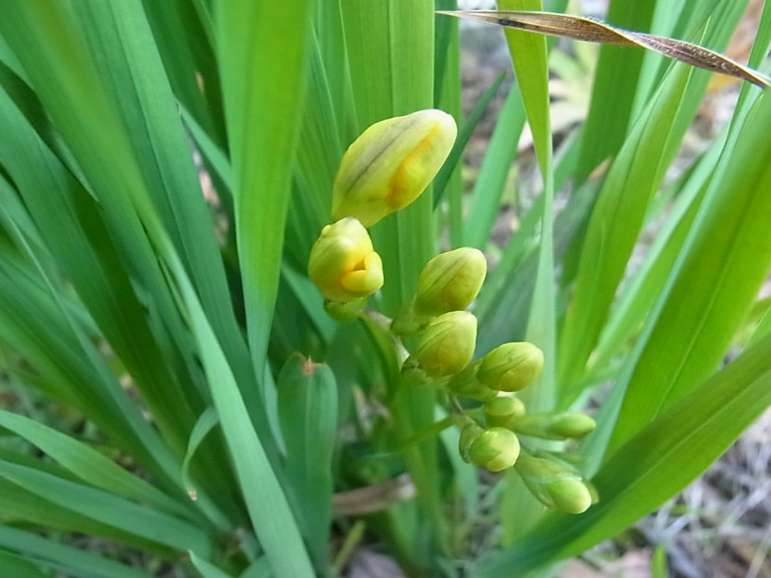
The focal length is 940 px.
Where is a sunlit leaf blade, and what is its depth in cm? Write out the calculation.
Location: (617, 239)
Edges: (561, 385), (682, 66)
Apparent span = sqrt((682 - 561)**2 + (385 - 66)**2) = 341 px
Actual span ~ 8.5 cm
Distance = focal length * actual span / apparent span = 940 * 8.5 / 341 = 23.4 cm
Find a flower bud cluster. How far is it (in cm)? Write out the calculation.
Location: (440, 307)
Edges: (351, 147), (567, 511)
Apparent span = sqrt((567 - 351)**2 + (511 - 147)**2) = 423 px
Actual span ~ 8.5 cm
Distance = focal length * actual span / apparent span = 940 * 8.5 / 423 = 18.9 cm
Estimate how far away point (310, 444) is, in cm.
21.9
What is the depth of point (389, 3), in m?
0.179
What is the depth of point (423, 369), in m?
0.195
